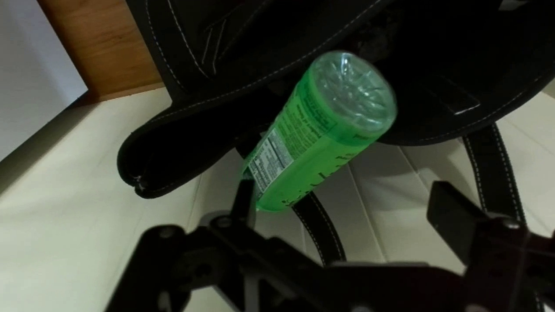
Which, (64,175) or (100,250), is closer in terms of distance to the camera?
(100,250)

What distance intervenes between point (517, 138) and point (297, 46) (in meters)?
0.42

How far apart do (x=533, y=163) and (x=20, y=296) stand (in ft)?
2.31

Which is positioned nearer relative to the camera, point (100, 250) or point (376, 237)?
point (376, 237)

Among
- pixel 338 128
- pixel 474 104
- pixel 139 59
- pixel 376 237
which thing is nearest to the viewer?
pixel 338 128

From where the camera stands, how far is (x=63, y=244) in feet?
1.62

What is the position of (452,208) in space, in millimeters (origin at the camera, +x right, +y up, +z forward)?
(75, -22, 137)

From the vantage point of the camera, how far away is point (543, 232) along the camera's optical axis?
350mm

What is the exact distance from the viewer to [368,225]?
0.40 m

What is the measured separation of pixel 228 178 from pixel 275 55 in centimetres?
31.0

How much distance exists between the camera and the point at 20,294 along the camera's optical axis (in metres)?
0.42

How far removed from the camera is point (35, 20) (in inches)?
33.61

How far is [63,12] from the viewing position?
36.70 inches

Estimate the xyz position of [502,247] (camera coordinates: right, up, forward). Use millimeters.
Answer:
(67, -27, 96)

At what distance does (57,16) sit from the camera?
0.94 metres

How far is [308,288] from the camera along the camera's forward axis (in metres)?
0.08

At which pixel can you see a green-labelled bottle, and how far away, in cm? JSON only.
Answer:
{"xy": [313, 135], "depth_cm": 21.3}

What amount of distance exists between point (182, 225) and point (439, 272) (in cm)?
42.6
